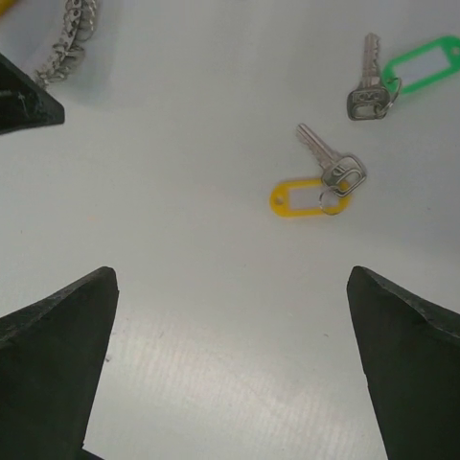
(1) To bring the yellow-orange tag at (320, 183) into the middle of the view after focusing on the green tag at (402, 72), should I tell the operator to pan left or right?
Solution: Left.
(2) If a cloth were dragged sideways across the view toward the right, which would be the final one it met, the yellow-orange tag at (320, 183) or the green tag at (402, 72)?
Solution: The green tag.
